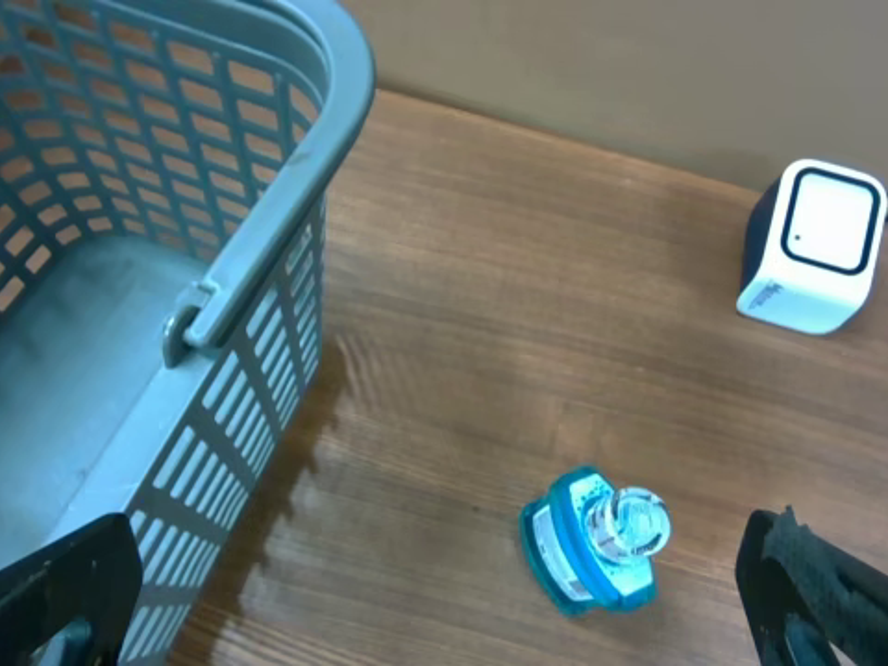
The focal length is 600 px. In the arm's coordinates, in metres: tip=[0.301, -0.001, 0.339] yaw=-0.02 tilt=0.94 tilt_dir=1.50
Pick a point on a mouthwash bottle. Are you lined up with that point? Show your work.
Mouthwash bottle: at (594, 526)
Spot straight below the gripper: (403, 621)
Error right in the image ≈ 0.092 m
Error up in the image ≈ 0.040 m
Image right, in the arm's axes = (cos(yaw), sin(yaw)) = (cos(-0.02), sin(-0.02)) = (1.000, -0.020)
Image up, in the arm's axes = (-sin(yaw), cos(yaw)) = (0.020, 1.000)
Move = error right × image right + error up × image up = 0.092 × (1.000, -0.020) + 0.040 × (0.020, 1.000) = (0.093, 0.038) m
Goal = tip + move = (0.301, -0.001) + (0.093, 0.038) = (0.394, 0.037) m
Length of the move = √(0.093² + 0.038²) = 0.100 m
Lined up (within 0.02 m)? 0.100 ≥ 0.02, so no
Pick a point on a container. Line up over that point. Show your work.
Container: at (100, 141)
Spot straight below the gripper: (403, 621)
Error right in the image ≈ -0.218 m
Error up in the image ≈ 0.289 m
Image right, in the arm's axes = (cos(yaw), sin(yaw)) = (cos(-0.02), sin(-0.02)) = (1.000, -0.020)
Image up, in the arm's axes = (-sin(yaw), cos(yaw)) = (0.020, 1.000)
Move = error right × image right + error up × image up = -0.218 × (1.000, -0.020) + 0.289 × (0.020, 1.000) = (-0.212, 0.293) m
Goal = tip + move = (0.301, -0.001) + (-0.212, 0.293) = (0.089, 0.292) m
Length of the move = √((-0.212)² + 0.293²) = 0.362 m
Already lined up (within 0.02 m)? 0.362 ≥ 0.02, so no
